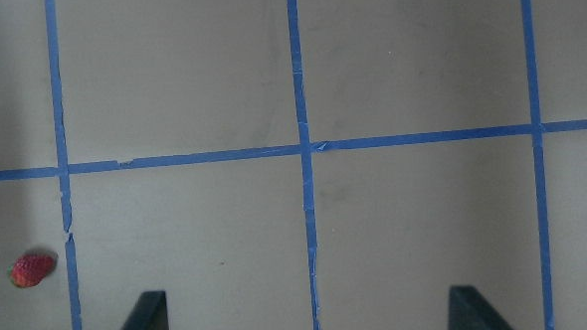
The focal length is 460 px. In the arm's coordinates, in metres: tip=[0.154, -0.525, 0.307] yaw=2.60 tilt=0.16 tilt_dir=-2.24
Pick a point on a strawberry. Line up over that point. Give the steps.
Strawberry: at (31, 267)
Spot straight below the gripper: (280, 205)
Error right in the image: about -0.240 m
Error up in the image: about -0.050 m
Image right, in the arm's axes = (cos(yaw), sin(yaw)) = (cos(2.60), sin(2.60)) = (-0.857, 0.516)
Image up, in the arm's axes = (-sin(yaw), cos(yaw)) = (-0.516, -0.857)
Move = error right * image right + error up * image up = -0.240 * (-0.857, 0.516) + (-0.050) * (-0.516, -0.857) = (0.231, -0.081) m
Goal = tip + move = (0.154, -0.525) + (0.231, -0.081) = (0.385, -0.606) m
Length of the move = sqrt(0.231^2 + (-0.081)^2) = 0.245 m
Lined up to begin with (within 0.02 m)? 0.245 >= 0.02, so no
